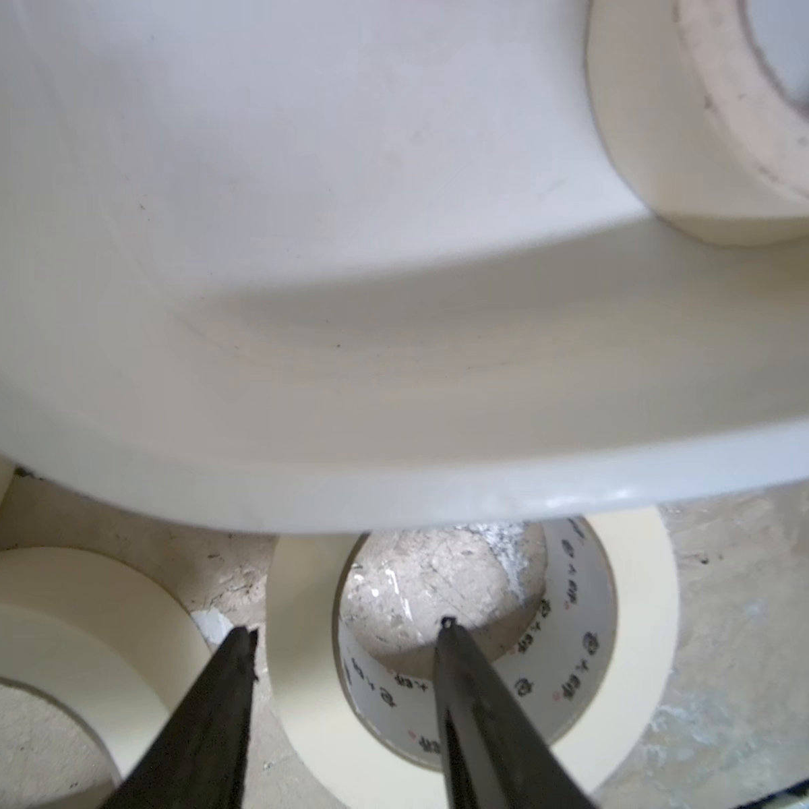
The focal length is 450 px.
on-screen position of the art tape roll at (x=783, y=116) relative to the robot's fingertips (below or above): above
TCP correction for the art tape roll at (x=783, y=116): right 4.4 in, up 3.8 in
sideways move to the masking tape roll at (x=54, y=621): left 3.0 in
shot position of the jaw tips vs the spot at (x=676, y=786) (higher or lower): higher
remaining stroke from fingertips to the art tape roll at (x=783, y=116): 2.9 in
